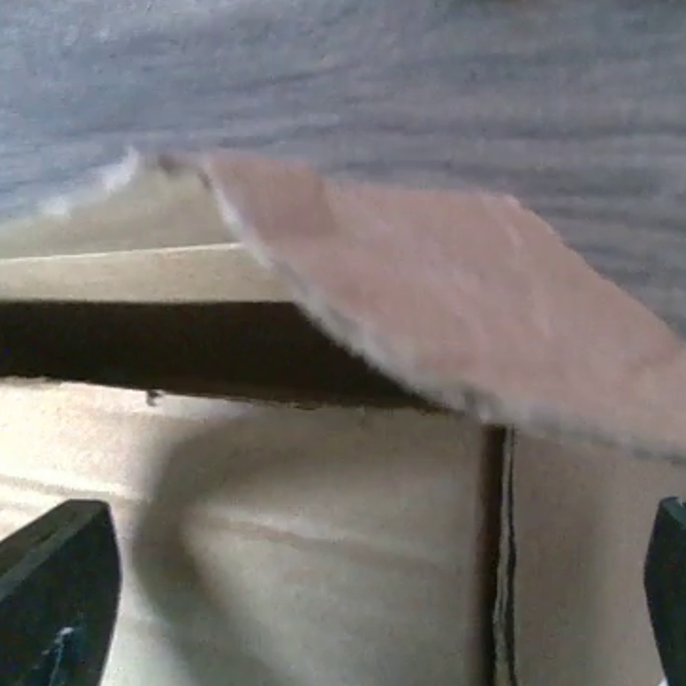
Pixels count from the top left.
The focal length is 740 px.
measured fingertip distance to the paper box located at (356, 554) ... 0.018 m
